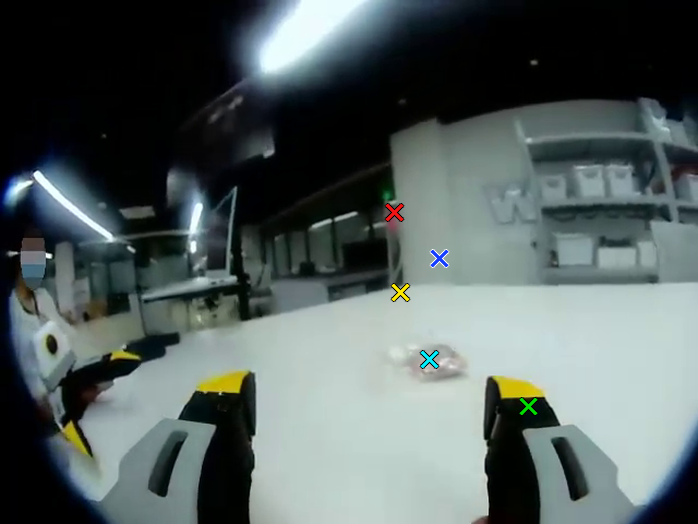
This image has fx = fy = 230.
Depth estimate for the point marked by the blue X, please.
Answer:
283.3 centimetres
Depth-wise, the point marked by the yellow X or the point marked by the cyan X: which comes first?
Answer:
The point marked by the cyan X
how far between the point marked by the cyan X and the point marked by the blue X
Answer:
271.5 centimetres
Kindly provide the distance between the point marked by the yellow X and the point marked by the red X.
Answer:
237.0 centimetres
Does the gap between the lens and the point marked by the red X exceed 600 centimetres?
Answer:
No
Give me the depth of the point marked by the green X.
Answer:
6.4 centimetres
